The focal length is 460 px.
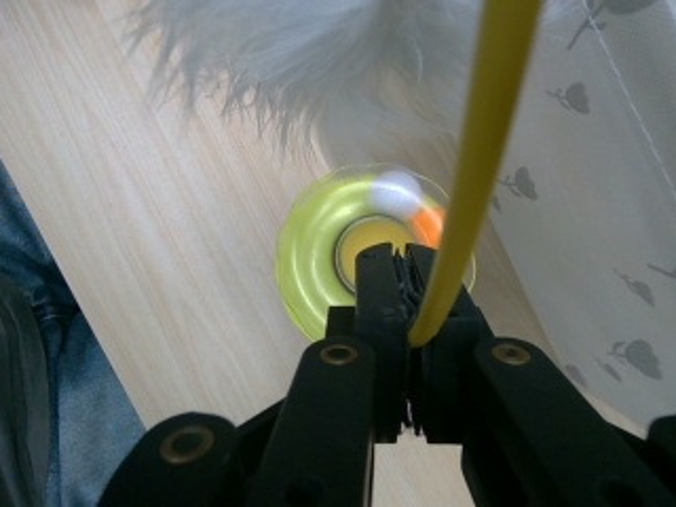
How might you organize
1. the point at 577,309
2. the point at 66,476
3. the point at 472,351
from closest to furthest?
1. the point at 472,351
2. the point at 577,309
3. the point at 66,476

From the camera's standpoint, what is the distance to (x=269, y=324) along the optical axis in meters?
0.318

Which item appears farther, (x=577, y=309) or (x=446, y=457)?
(x=446, y=457)

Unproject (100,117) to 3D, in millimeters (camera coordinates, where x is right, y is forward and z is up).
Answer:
(-160, 317, 92)

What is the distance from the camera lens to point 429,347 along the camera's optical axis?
8.2cm

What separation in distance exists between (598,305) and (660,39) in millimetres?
133

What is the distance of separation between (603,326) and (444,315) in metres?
0.186

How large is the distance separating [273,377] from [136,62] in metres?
0.234

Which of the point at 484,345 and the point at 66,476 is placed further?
the point at 66,476

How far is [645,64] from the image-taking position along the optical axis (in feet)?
0.423

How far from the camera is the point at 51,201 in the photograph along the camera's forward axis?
31.9 cm

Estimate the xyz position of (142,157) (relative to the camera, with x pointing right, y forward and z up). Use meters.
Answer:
(-0.132, 0.317, 0.065)

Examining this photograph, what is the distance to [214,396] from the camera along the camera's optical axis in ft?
1.051

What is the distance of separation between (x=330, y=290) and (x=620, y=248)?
11.8 centimetres

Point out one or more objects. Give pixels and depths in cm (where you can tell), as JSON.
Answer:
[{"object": "yellow-green disc", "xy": [307, 263], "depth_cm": 17.5}, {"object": "thin yellow stick", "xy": [476, 136]}]

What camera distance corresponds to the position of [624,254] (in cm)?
17.8

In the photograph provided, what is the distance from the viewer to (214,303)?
12.53 inches

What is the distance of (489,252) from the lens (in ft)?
1.029
